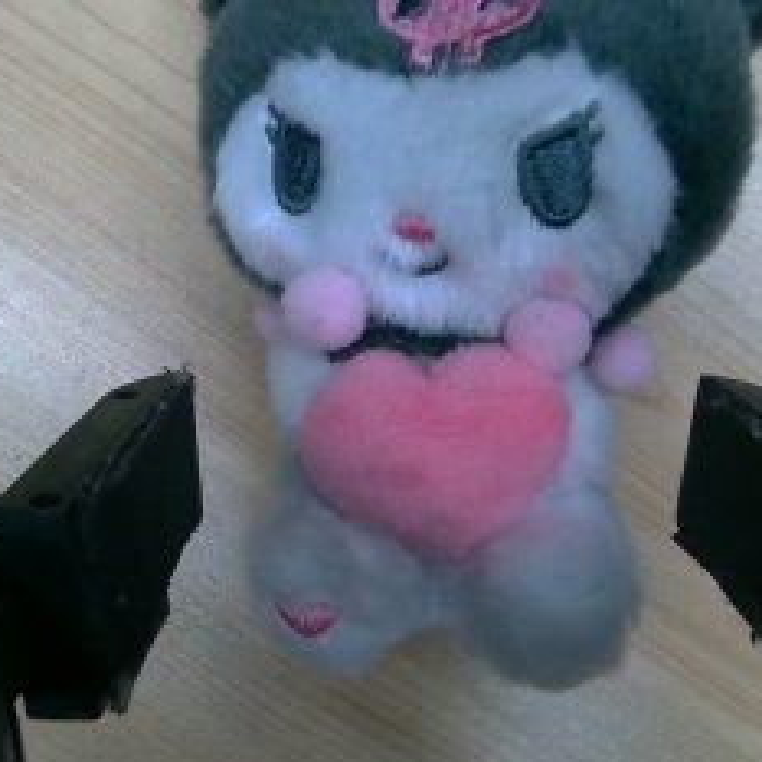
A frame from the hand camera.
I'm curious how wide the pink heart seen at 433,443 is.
2.7 cm

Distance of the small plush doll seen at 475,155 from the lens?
7.8 cm

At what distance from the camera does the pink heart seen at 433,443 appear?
7.9 cm

